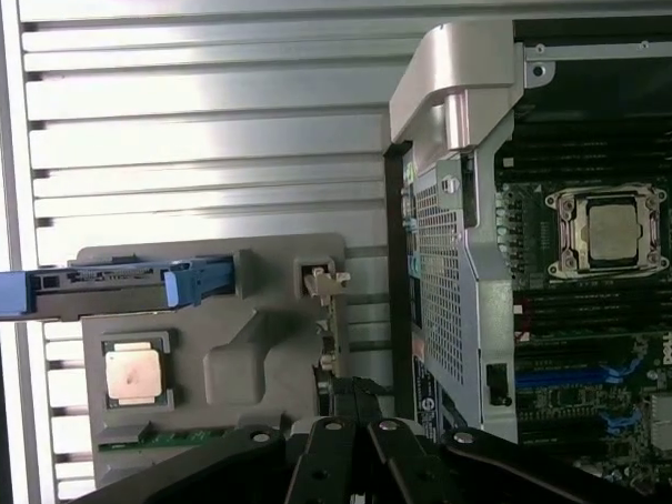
What depth does the camera see the surface at <264, 310> at? 358 mm
Compared with the surface at <655, 227>, is the surface at <263, 380> farther from the camera? Yes or no? no
Of the surface at <323, 279> and the surface at <349, 198>, which one is farther from the camera? the surface at <349, 198>
